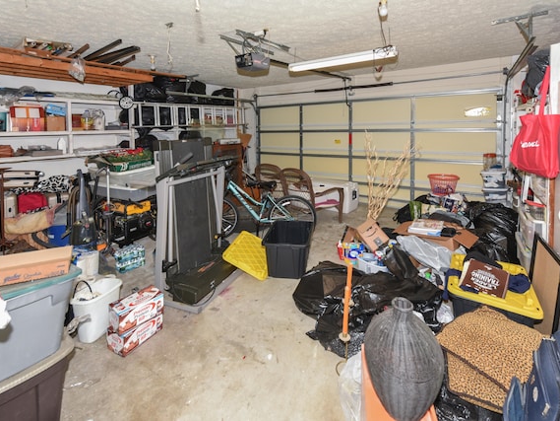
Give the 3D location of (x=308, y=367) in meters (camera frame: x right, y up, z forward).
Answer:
(0.18, -0.97, 2.15)

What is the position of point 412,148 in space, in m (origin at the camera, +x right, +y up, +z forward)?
(2.39, 1.12, 6.24)

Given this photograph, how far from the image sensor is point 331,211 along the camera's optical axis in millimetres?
6358

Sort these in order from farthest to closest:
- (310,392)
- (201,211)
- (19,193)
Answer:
(19,193) → (201,211) → (310,392)

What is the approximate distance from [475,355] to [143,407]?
172 centimetres

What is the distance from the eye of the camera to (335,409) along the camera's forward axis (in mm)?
1820

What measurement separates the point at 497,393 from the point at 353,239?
2340mm

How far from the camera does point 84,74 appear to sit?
158 inches

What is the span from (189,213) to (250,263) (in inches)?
30.8

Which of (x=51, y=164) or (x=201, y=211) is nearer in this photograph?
(x=201, y=211)

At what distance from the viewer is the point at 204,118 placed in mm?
6610

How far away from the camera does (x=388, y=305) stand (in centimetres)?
244

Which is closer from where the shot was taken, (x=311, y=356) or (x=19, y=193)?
(x=311, y=356)

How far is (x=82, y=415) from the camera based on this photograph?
179 centimetres

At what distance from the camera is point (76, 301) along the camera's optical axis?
2297mm

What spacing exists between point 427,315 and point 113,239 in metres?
3.10

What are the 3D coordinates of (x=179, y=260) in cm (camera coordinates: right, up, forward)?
(-89, -44, 304)

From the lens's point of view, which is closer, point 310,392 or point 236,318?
point 310,392

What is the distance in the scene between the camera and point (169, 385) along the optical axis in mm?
2005

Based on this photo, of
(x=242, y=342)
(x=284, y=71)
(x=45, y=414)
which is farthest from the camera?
(x=284, y=71)

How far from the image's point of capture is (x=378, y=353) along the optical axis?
1.25 metres

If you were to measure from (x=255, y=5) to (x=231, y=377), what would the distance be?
271cm

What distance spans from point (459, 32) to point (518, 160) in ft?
6.51
